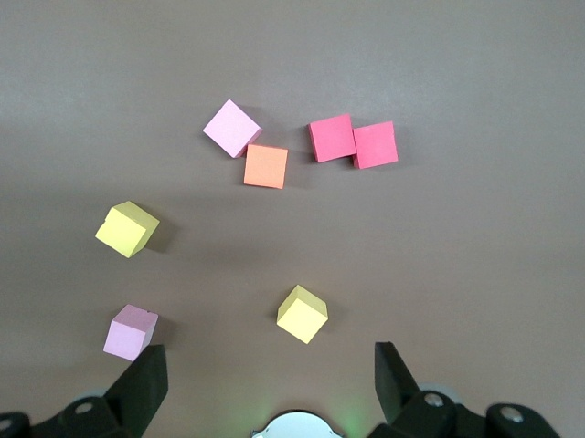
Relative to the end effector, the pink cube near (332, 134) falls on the right.
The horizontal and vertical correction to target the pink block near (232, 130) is 7.6cm to the left and 14.9cm up.
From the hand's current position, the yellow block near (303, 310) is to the right.
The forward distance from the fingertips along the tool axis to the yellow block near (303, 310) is 40.5cm.
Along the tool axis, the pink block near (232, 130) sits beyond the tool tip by 36.9cm.
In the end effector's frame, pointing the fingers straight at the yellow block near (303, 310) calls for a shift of 3.0cm to the right and 13.7cm down.
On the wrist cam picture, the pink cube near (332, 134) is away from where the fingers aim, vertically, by 14.3cm up.
